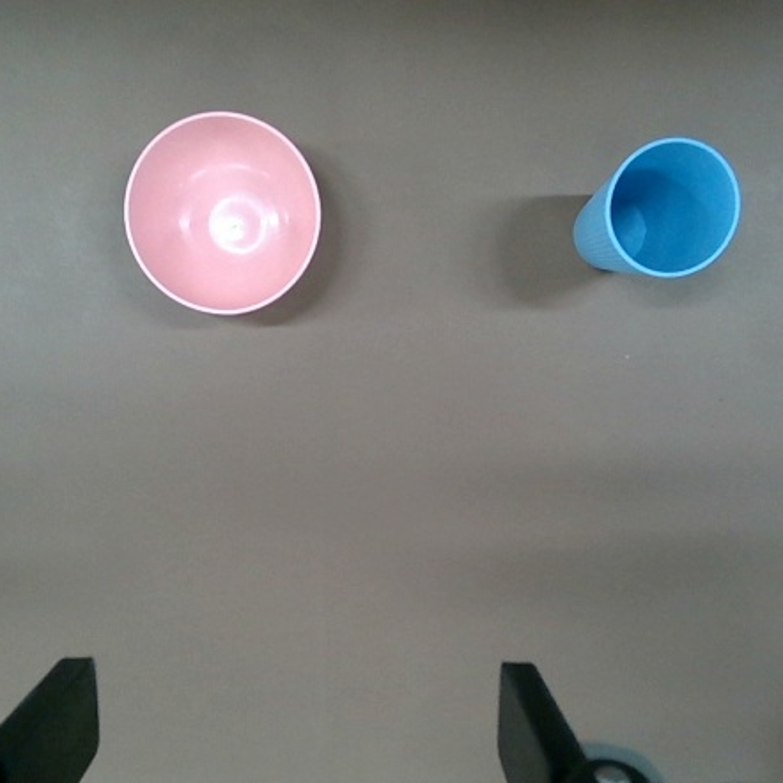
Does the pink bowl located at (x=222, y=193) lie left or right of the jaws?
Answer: Left
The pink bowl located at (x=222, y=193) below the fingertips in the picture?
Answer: No
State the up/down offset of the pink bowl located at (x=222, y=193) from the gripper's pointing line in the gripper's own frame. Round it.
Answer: Up by 8 in
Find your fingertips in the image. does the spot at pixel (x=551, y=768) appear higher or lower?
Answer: Lower
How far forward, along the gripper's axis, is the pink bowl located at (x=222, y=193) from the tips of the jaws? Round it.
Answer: 14 in
